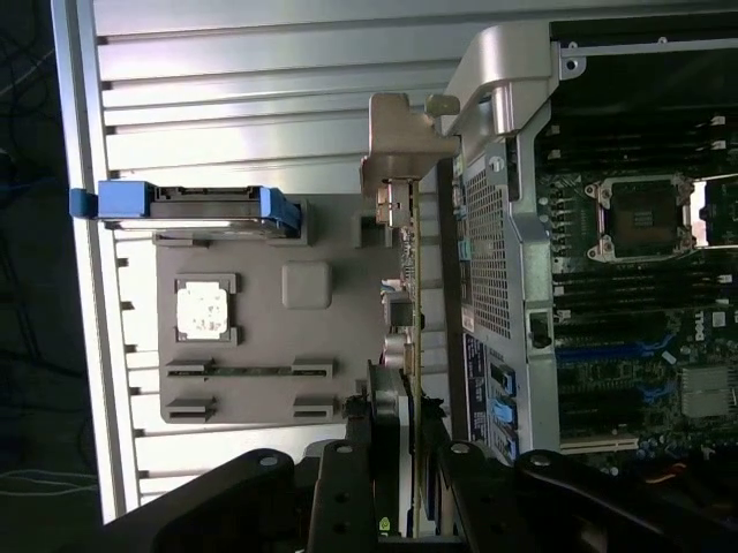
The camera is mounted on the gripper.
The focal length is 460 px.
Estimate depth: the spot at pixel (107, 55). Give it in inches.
Depth: 16.1in.
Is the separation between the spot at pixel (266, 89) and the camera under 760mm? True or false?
true
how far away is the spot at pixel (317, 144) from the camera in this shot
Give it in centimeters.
I'd estimate 41.1cm.
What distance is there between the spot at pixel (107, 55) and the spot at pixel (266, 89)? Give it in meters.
Somewhere around 0.148m.
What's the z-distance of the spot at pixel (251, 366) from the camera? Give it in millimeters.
The camera is 413mm from the spot at pixel (251, 366).
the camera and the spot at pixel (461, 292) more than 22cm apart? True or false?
true
